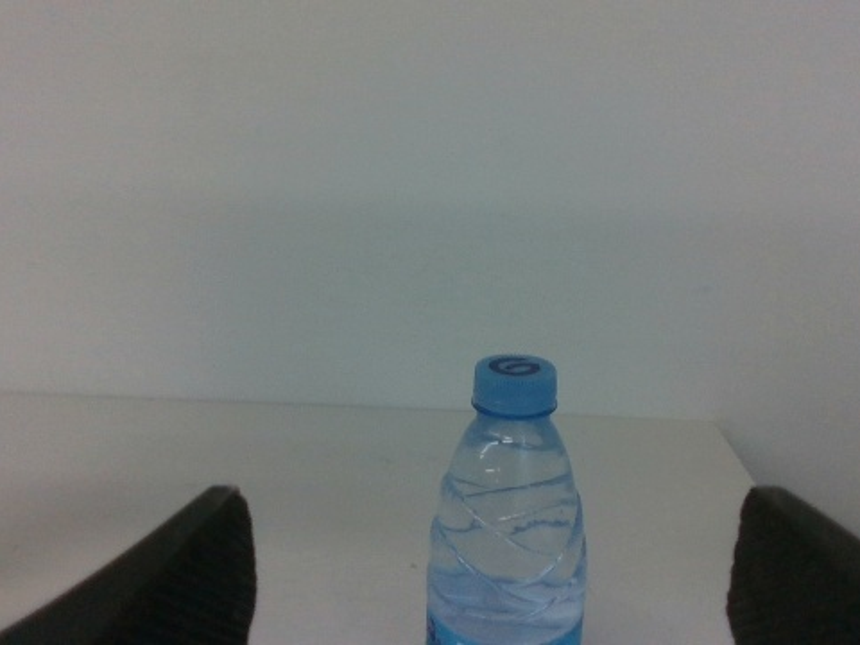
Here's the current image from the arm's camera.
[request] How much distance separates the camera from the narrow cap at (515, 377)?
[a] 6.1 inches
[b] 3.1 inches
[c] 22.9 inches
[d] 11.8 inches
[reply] d
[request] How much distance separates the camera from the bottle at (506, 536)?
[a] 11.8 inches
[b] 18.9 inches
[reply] a
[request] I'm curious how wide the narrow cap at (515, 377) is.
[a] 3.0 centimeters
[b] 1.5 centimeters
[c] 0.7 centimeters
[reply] a
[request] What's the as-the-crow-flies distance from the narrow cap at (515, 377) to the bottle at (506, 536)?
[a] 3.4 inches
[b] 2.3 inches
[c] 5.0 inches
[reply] b
